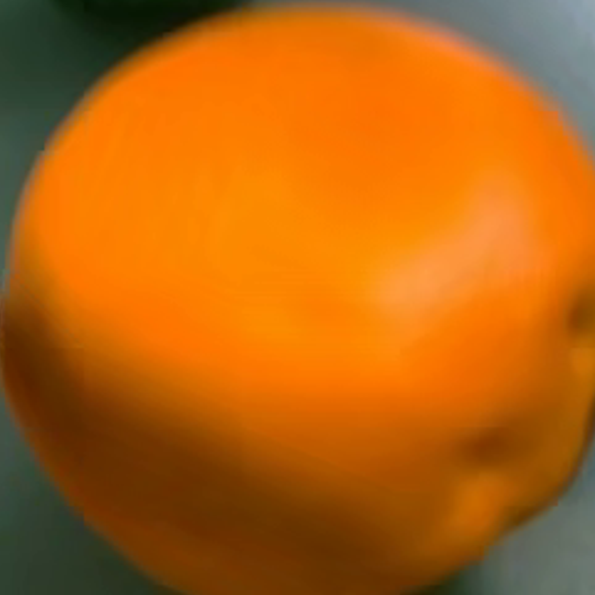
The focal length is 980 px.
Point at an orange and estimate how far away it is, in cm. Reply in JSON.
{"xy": [309, 346], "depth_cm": 8.4}
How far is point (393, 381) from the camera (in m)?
0.085
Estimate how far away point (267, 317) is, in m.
0.085
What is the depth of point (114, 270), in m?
0.089
